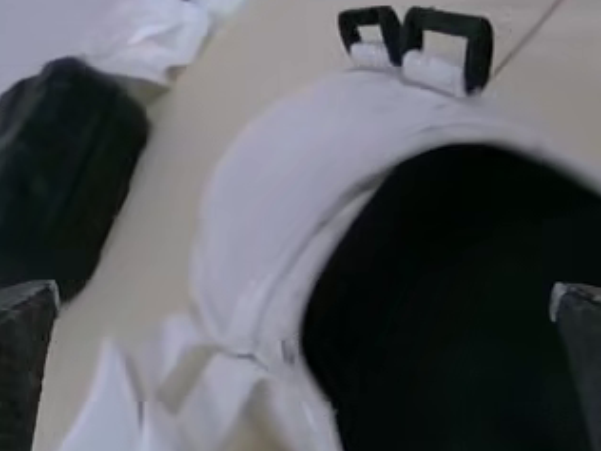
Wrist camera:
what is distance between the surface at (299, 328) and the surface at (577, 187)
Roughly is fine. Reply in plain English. Close to 7 centimeters.
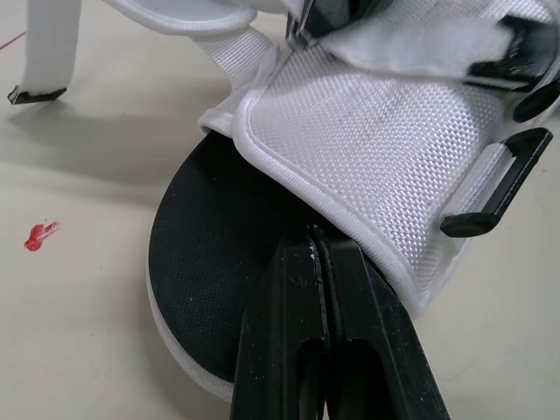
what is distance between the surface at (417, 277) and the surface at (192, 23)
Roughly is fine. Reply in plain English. Close to 11 centimeters.
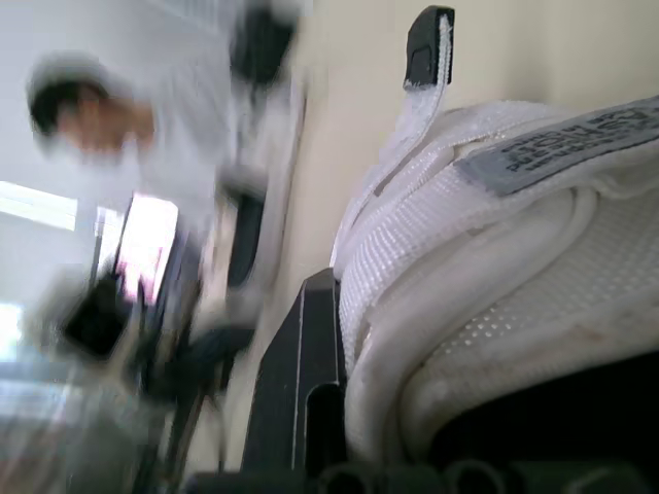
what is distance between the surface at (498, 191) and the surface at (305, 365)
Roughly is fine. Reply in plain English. Close to 4 centimeters.
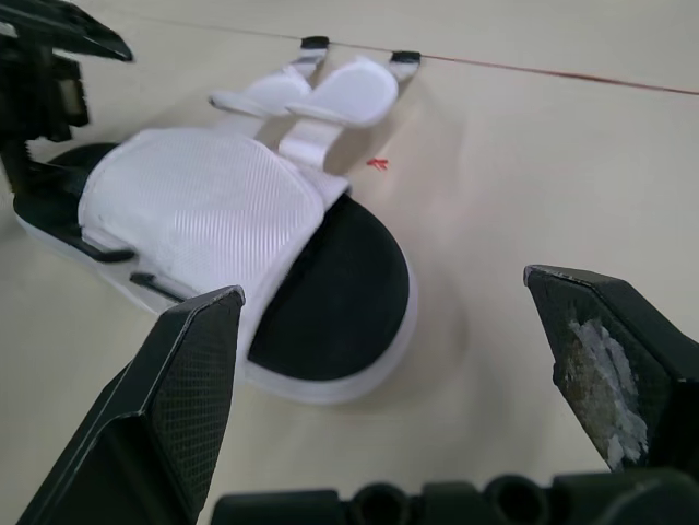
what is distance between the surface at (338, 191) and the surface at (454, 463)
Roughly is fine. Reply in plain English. Close to 11 centimeters.
